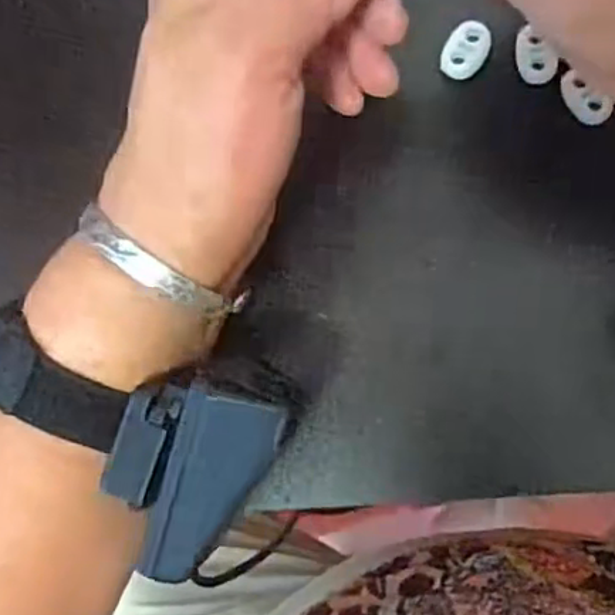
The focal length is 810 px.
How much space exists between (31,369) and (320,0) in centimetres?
13.2

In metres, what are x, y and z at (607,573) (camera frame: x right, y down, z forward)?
(0.145, 0.128, 0.372)

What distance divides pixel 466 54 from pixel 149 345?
161 mm

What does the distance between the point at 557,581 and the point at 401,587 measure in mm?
72

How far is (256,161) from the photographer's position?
22.4cm

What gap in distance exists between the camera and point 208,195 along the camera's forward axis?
22.3 centimetres

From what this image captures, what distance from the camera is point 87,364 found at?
24.0cm

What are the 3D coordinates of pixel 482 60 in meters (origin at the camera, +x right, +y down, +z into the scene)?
(0.066, -0.092, 0.303)

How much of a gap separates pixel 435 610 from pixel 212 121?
229mm

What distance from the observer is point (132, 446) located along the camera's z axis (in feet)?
0.779

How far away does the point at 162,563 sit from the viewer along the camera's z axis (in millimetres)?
249

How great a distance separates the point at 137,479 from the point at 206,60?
0.117 meters

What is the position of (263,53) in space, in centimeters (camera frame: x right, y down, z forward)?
(-1.1, -6.5, 21.6)

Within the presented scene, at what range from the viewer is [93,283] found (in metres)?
0.240

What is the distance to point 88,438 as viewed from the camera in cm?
24.4

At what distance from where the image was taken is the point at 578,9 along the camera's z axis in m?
0.206

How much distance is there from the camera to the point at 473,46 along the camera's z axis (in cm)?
30.2
